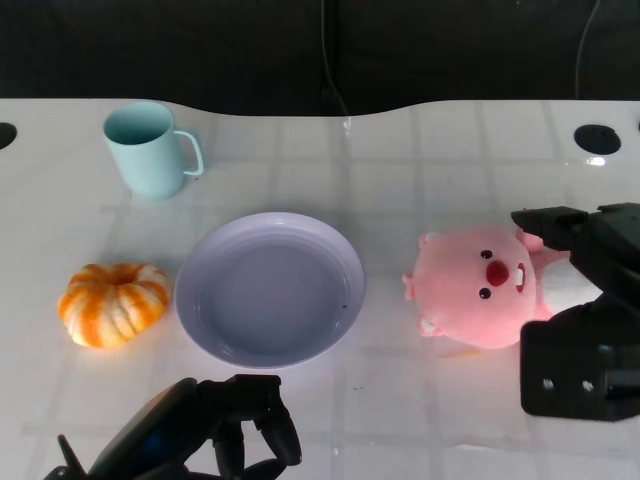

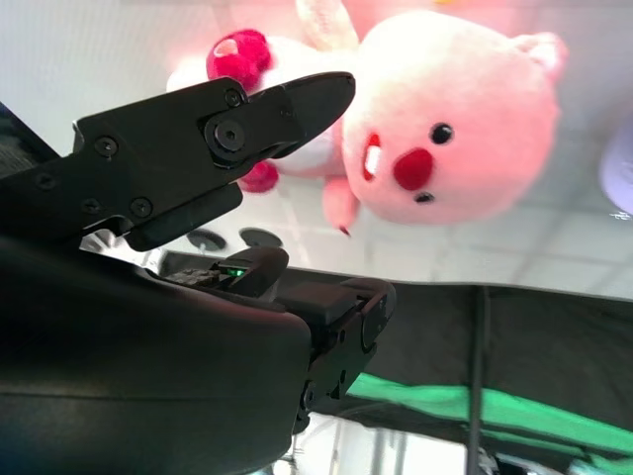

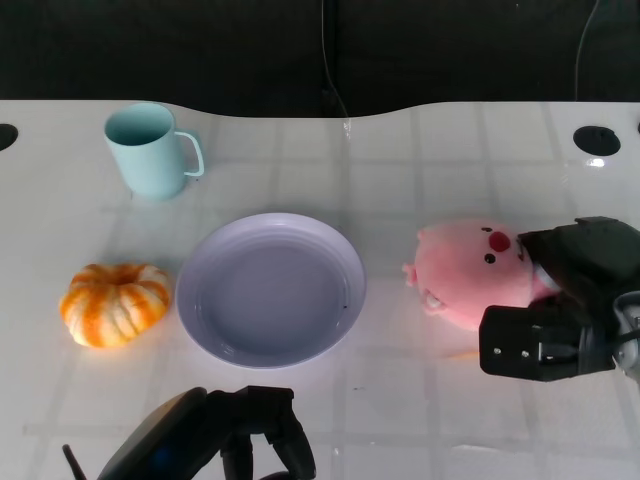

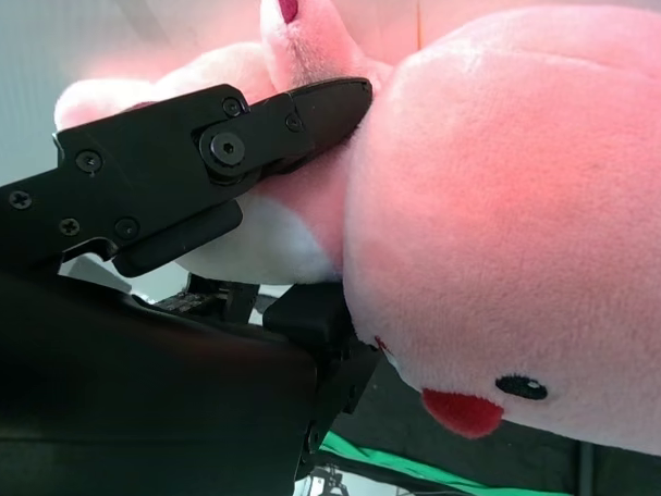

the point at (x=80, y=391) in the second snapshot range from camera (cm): 5.2
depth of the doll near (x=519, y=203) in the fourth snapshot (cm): 7.0
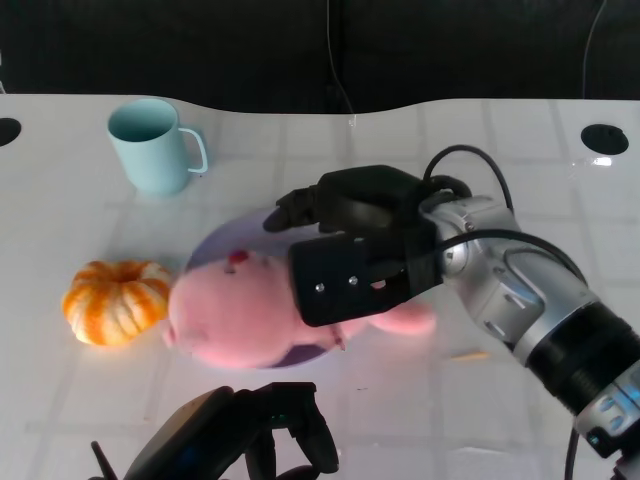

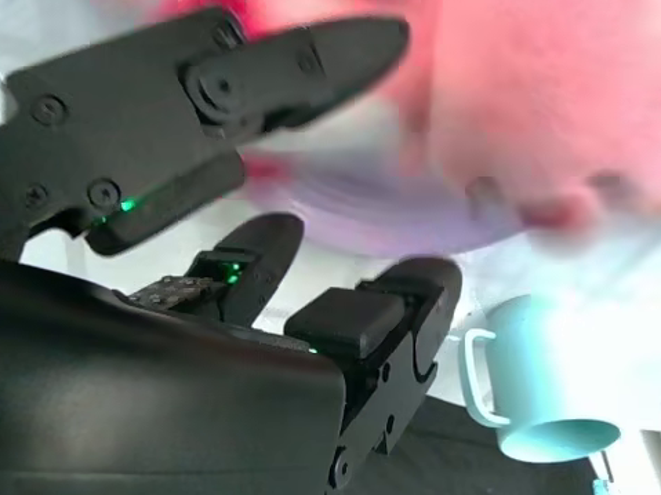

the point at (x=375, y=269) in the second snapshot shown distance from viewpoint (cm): 53.1
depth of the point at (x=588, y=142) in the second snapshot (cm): 27.2
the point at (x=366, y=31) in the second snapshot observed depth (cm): 23.2
